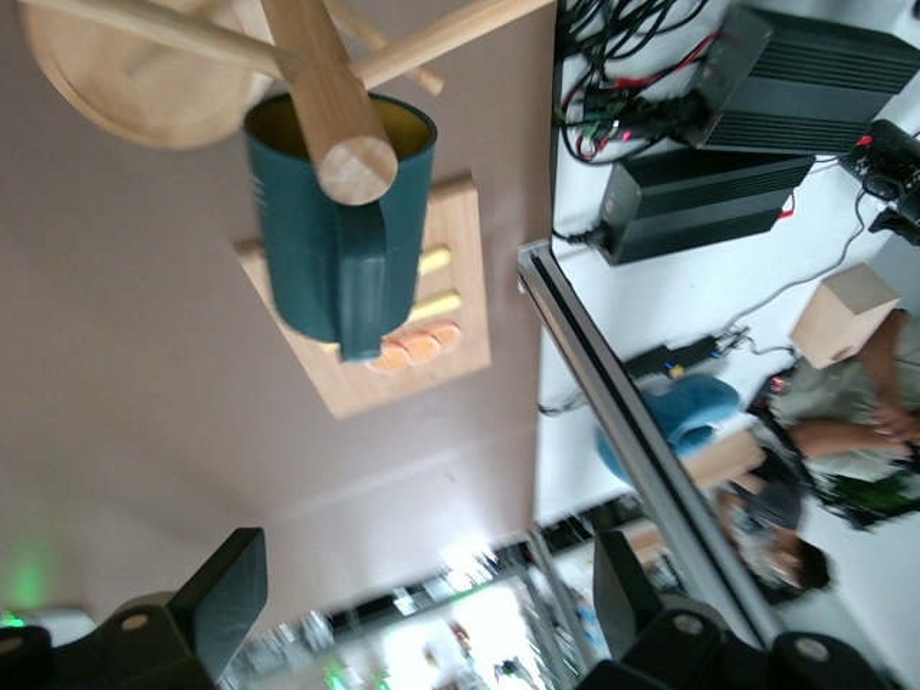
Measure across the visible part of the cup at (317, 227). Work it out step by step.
Physical size ≈ 6.1 cm
Edge pixels: (260, 226), (423, 229)
Size in pixels = sqrt((423 - 260)^2 + (229 - 226)^2) = 163 px
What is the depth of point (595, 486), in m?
1.62
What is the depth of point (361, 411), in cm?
83.9
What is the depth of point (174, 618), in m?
0.11
